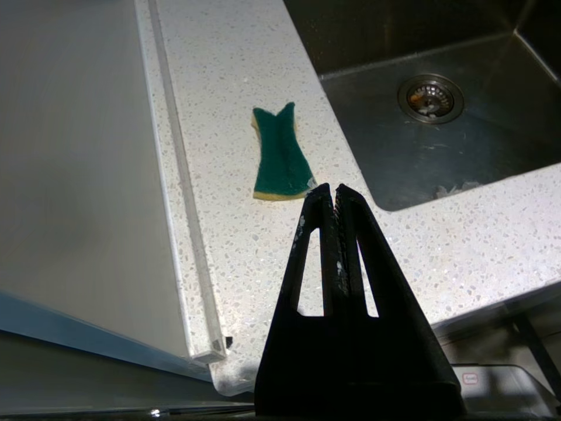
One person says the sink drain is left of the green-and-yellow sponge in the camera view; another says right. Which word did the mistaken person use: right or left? left
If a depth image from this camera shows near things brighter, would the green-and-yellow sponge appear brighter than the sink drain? yes
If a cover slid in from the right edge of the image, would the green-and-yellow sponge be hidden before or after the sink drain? after
